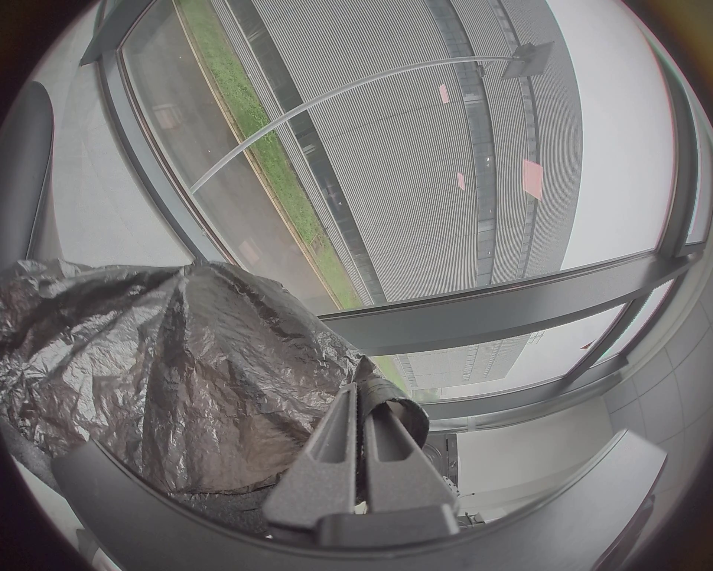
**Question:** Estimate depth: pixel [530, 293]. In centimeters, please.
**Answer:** 53.0 centimeters, roughly.

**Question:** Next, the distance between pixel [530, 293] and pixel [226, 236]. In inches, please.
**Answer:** Roughly 42.0 inches in a straight line.

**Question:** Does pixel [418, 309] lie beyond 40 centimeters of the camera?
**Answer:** yes

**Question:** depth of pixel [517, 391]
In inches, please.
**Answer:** Maybe 58.0 inches.

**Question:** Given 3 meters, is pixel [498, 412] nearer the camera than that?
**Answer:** yes

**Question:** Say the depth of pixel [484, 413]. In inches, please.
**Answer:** About 58.4 inches.

